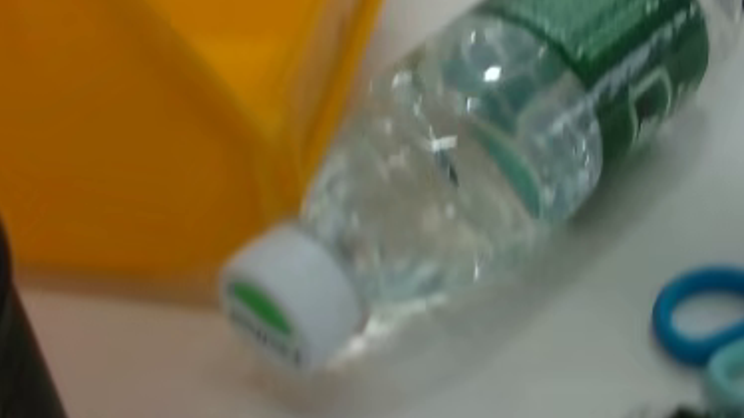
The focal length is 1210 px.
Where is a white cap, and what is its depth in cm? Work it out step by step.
Pixel: (291, 299)
Opposite edges: (242, 249), (340, 347)
Span in pixels = sqrt((340 - 242)^2 + (347 - 249)^2) = 139 px
Actual span: about 3.2 cm
Distance = focal length * actual span / span in pixels = 1210 * 3.2 / 139 = 27.9 cm
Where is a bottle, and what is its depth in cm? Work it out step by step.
Pixel: (490, 132)
Opposite edges: (408, 55), (563, 223)
Span in pixels = sqrt((563 - 408)^2 + (223 - 55)^2) = 229 px
Actual span: about 5.9 cm
Distance = focal length * actual span / span in pixels = 1210 * 5.9 / 229 = 31.2 cm
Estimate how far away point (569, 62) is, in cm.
30.8
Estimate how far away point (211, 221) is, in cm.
30.6
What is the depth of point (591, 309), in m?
0.318
